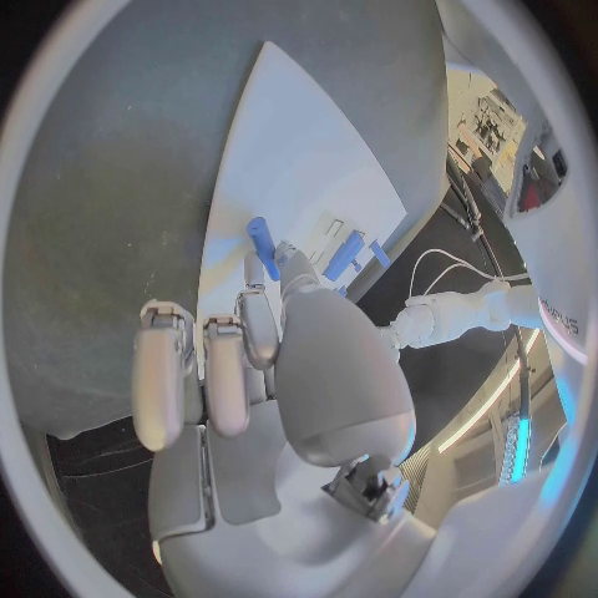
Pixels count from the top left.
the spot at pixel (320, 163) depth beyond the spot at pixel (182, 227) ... 25 millimeters
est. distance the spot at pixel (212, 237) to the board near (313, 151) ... 89 millimeters
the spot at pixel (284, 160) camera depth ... 99 millimeters
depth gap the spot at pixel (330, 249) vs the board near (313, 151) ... 94 millimeters
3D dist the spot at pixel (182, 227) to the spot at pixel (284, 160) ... 77 millimeters
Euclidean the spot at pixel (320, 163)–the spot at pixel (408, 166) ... 182 millimeters
